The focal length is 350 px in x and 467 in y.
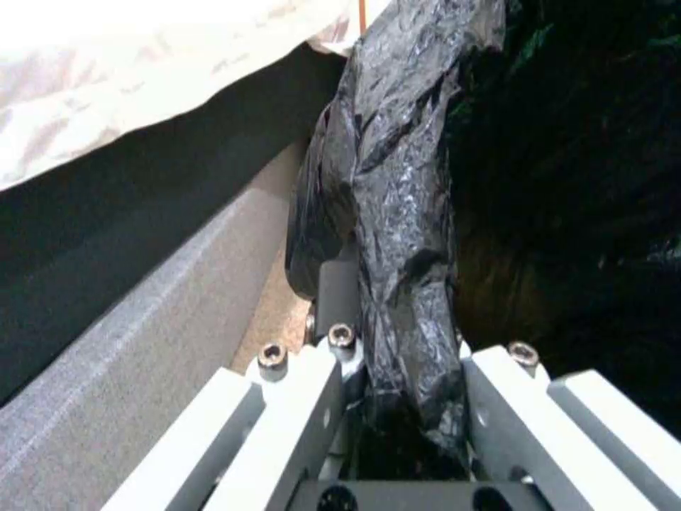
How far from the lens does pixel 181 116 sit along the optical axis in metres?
0.38

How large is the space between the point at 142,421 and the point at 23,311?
0.13 meters

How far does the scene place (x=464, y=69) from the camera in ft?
0.33

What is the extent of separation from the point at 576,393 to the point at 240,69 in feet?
1.44

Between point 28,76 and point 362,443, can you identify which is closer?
point 362,443

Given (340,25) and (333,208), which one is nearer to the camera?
(333,208)

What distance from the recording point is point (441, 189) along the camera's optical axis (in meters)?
0.10

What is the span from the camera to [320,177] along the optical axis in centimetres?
13.2

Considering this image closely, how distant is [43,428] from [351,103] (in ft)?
0.99

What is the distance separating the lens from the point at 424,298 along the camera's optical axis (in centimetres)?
9.0

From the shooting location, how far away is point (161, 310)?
0.37 metres

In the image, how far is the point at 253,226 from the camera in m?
0.58

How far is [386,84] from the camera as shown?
10.5cm

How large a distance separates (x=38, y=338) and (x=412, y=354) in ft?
1.06

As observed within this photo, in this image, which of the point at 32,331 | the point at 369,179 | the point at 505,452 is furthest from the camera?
the point at 32,331

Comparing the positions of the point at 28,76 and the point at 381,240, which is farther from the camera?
the point at 28,76

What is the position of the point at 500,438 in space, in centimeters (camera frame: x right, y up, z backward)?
(3.6, -3.1, -7.8)

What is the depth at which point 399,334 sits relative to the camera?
0.290 ft

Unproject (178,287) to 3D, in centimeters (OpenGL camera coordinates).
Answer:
(-18.2, -2.8, -39.2)

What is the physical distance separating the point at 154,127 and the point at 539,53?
34.2cm

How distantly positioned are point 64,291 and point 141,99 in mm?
138

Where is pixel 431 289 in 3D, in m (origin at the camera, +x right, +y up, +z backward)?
(0.024, -0.007, -0.091)

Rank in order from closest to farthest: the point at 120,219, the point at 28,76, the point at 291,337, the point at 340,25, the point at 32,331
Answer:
the point at 28,76 < the point at 32,331 < the point at 120,219 < the point at 291,337 < the point at 340,25
